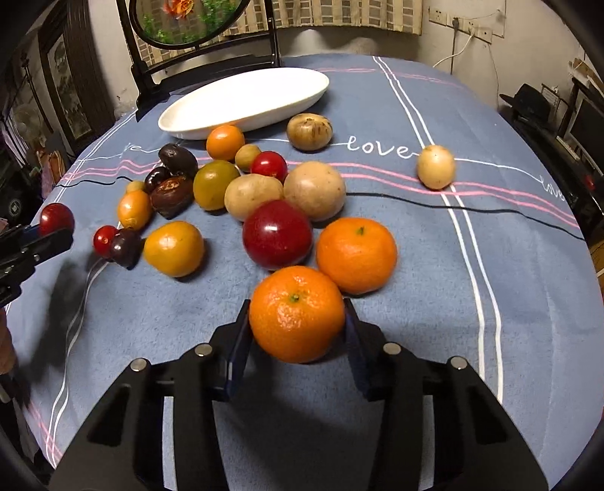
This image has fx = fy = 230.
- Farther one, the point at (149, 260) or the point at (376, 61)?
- Probably the point at (376, 61).
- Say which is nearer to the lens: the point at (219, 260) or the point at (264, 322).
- The point at (264, 322) is nearer the lens.
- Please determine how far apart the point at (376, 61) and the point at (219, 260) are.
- It comes to 54.2cm.
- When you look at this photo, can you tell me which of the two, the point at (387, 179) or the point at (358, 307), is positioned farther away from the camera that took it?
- It would be the point at (387, 179).
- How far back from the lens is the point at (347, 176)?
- 18.5cm or so.
